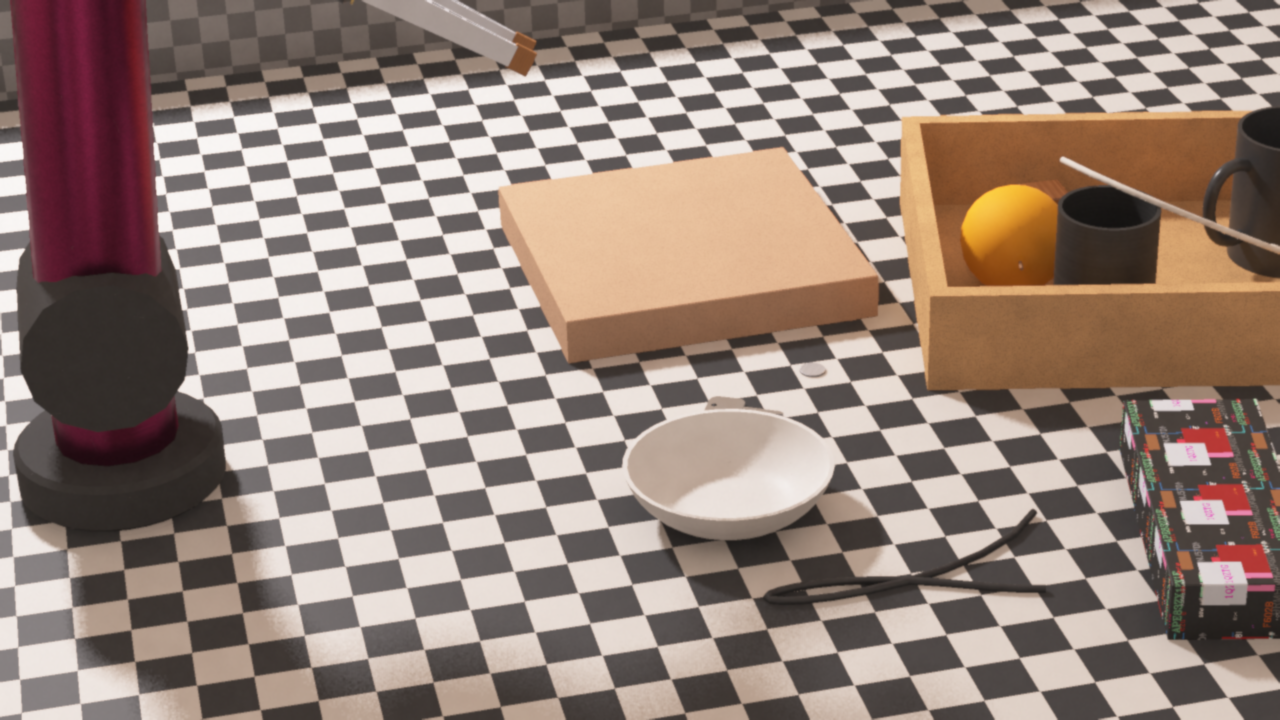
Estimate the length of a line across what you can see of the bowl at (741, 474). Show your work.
True size ≈ 13.5 cm
Endpoints: (624, 474), (831, 474)
Size in pixels = 831 - 624 = 207 px
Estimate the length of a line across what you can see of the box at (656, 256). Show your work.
True size ≈ 24.2 cm
Endpoints: (526, 276), (842, 228)
Size in pixels = √((842 - 526)² + (276 - 228)²) = 320 px
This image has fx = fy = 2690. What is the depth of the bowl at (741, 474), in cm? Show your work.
Depth = focal length × true size / size in pixels = 2690 × 13.5 / 207 = 175.4 cm
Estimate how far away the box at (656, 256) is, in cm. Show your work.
Depth = focal length × true size / size in pixels = 2690 × 24.2 / 320 = 203.4 cm
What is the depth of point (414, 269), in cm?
207.2
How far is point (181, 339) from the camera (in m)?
1.712
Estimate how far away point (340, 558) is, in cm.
172.5
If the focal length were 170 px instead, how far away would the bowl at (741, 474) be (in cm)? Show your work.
Depth = focal length × true size / size in pixels = 170 × 13.5 / 207 = 11.1 cm
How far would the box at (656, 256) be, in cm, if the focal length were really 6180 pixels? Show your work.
Depth = focal length × true size / size in pixels = 6180 × 24.2 / 320 = 467.4 cm
